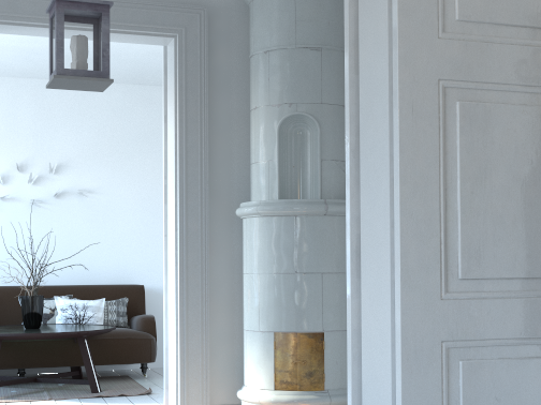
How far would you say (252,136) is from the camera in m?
5.41

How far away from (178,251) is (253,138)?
30.5 inches

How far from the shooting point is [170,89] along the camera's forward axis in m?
5.69

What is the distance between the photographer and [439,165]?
8.50 ft

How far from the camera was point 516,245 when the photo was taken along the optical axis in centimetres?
264

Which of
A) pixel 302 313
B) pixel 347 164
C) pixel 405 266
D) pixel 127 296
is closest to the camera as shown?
pixel 405 266

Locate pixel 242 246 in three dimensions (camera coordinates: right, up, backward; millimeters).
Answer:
(-166, -264, -5636)

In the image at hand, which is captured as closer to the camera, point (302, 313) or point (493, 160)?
point (493, 160)

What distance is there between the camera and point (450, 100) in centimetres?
262

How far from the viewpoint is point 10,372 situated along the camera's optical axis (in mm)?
9018

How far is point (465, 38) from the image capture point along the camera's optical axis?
264cm

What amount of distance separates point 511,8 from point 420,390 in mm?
1106

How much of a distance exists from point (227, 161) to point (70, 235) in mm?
4025

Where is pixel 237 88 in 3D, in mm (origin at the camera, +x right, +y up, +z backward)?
(-191, 675, -5695)

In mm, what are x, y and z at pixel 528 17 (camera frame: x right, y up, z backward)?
(736, 528, -2702)

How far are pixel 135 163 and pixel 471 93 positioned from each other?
23.4ft

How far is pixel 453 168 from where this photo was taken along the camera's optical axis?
261 centimetres

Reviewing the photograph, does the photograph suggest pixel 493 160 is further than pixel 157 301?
No

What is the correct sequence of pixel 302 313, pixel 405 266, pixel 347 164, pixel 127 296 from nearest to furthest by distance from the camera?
pixel 405 266
pixel 347 164
pixel 302 313
pixel 127 296

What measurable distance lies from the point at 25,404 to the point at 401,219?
514cm

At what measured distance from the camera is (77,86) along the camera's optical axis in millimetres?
3873

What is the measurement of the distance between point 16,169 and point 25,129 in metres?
0.40

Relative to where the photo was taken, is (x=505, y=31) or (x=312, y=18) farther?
(x=312, y=18)
